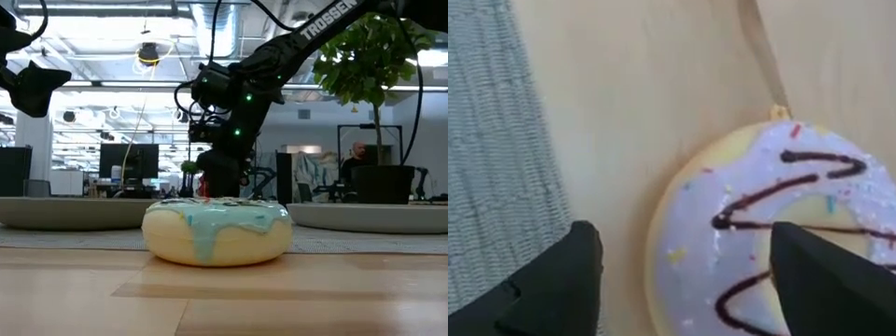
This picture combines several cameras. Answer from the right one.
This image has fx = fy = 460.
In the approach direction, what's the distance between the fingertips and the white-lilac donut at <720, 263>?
0.5 centimetres
